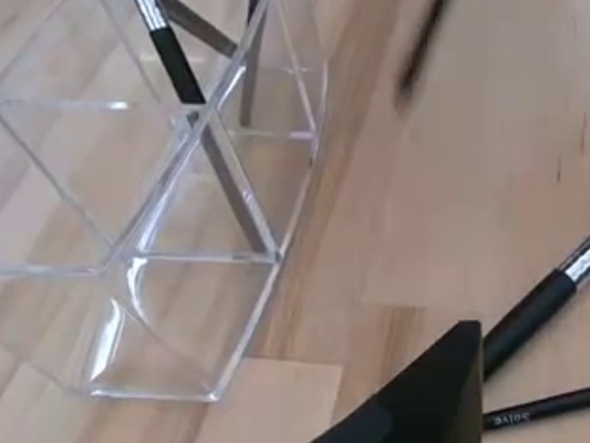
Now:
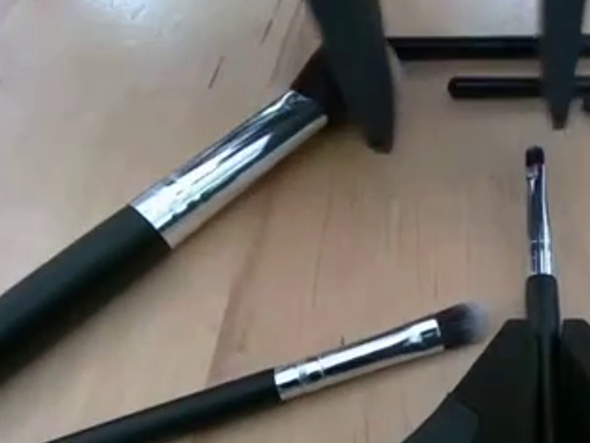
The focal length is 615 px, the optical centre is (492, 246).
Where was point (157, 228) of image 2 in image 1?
[574, 282]
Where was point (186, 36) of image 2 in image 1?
[532, 141]
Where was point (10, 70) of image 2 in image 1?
[429, 156]
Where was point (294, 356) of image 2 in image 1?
out of view
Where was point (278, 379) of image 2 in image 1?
out of view
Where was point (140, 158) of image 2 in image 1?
[532, 229]
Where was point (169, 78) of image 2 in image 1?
[531, 173]
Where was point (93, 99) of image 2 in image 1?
[488, 183]
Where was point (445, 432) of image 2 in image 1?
on the gripper
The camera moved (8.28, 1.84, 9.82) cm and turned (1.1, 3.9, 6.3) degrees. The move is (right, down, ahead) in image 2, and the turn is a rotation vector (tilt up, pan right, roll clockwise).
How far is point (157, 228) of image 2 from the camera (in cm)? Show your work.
In image 1: (574, 282)
Lens distortion: small
Corrected for the turn = (574, 282) rotated by (-1.1, -3.9, -6.3) degrees = (536, 287)
Disparity in x = 536 - 157 = 379 px
Pixels from centre = 536 - 492 = 44 px
Depth = (focal length · move right - pixels from centre · move ahead) / disparity = (615 · 8.28 - 44 · 9.82) / 379 = (5092.2 - 432.08) / 379 = 4660.12 / 379 = 12.3 cm
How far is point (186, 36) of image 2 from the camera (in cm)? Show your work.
In image 1: (532, 141)
Lens distortion: small
Corrected for the turn = (532, 141) rotated by (-1.1, -3.9, -6.3) degrees = (479, 152)
Disparity in x = 479 - 186 = 293 px
Pixels from centre = 479 - 492 = -13 px
Depth = (focal length · move right - pixels from centre · move ahead) / disparity = (615 · 8.28 - (-13) · 9.82) / 293 = (5092.2 - (-127.66)) / 293 = 5219.86 / 293 = 17.8 cm
